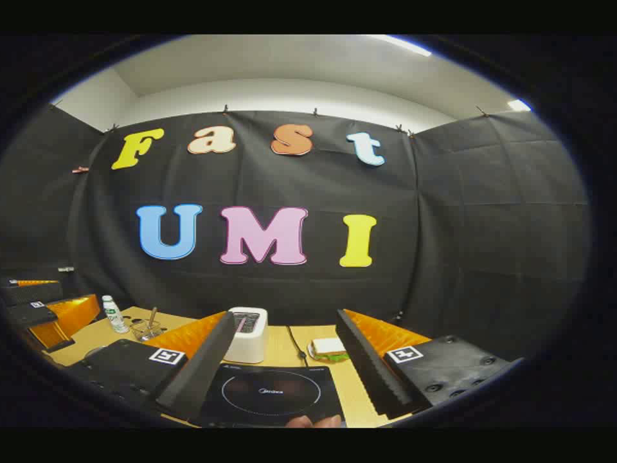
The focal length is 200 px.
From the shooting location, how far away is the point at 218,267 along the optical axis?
2.402ft

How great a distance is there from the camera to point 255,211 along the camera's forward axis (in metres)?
0.766

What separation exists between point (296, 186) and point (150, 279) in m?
0.838

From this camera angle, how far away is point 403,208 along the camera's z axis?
2.906 feet

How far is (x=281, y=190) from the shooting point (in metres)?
0.784

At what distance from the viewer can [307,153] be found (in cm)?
80.9

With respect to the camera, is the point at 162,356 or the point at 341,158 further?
the point at 341,158

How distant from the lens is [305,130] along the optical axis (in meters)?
0.814

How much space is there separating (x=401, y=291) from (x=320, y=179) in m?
0.747

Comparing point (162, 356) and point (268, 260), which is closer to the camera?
point (162, 356)

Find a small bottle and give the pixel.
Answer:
(114, 315)

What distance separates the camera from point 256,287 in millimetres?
757

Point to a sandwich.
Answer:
[329,349]

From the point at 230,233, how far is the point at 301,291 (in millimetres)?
403

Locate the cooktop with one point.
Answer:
(271, 392)

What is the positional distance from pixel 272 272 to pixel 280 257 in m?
0.077

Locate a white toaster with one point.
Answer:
(247,333)

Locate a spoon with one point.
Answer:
(153, 315)

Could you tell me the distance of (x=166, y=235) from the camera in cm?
68.4

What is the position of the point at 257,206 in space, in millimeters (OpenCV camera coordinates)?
(-204, -116, 767)

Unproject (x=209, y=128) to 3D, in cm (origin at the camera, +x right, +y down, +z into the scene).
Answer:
(-45.7, -59.6, 72.0)
